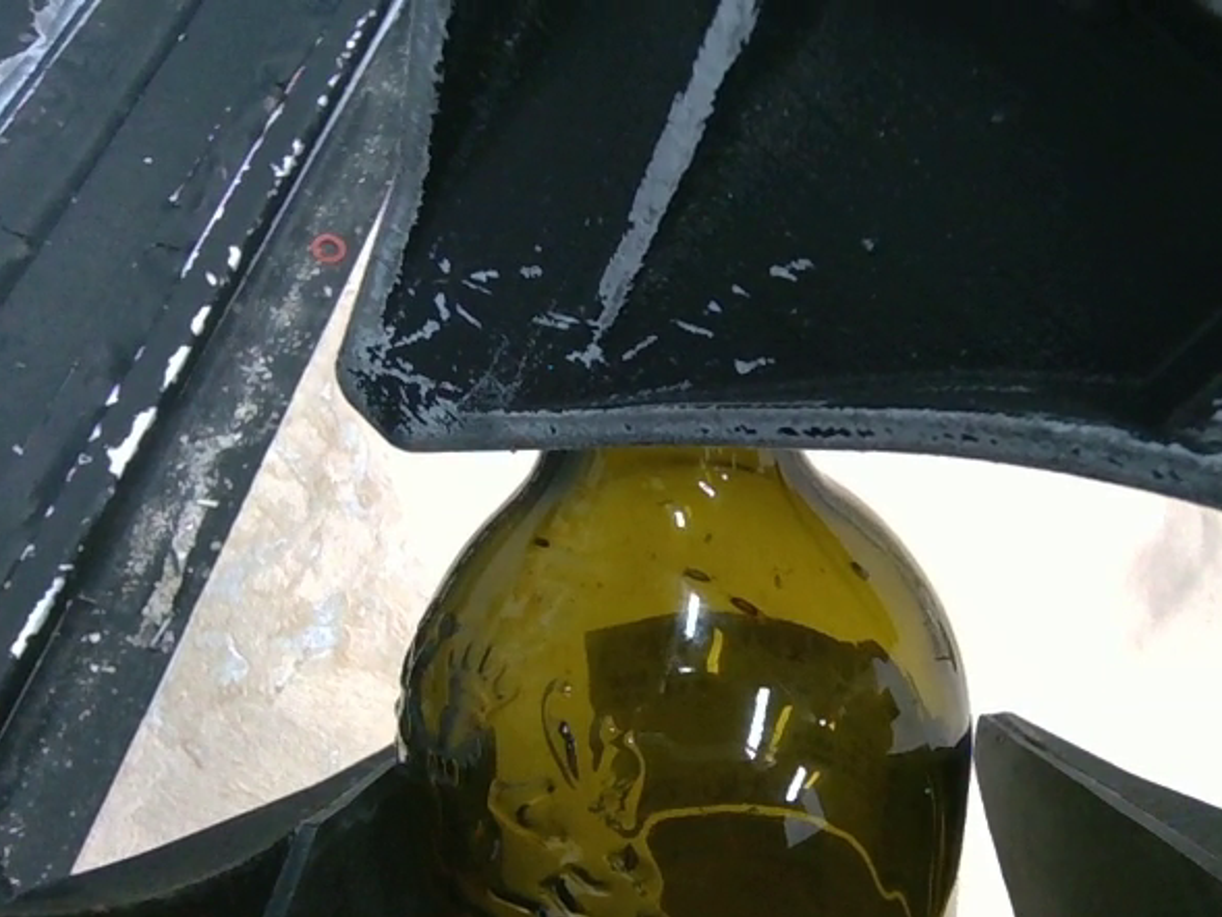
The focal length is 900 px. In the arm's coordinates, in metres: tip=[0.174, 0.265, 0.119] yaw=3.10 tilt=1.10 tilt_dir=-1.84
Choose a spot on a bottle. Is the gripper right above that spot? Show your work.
Bottle: at (683, 700)
Where the gripper would land: (726, 730)
Offset right in the image ~ -0.027 m
Offset up in the image ~ -0.001 m
Image right, in the arm's axes = (cos(yaw), sin(yaw)) = (cos(3.10), sin(3.10)) = (-0.999, 0.042)
Image up, in the arm's axes = (-sin(yaw), cos(yaw)) = (-0.042, -0.999)
Move = offset right * image right + offset up * image up = -0.027 * (-0.999, 0.042) + (-0.001) * (-0.042, -0.999) = (0.027, 0.000) m
Target = tip + move = (0.174, 0.265) + (0.027, 0.000) = (0.201, 0.265) m
Distance to move = sqrt(0.027**2 + 0.000**2) = 0.027 m
Lined up (within 0.02 m)? 0.027 >= 0.02, so no
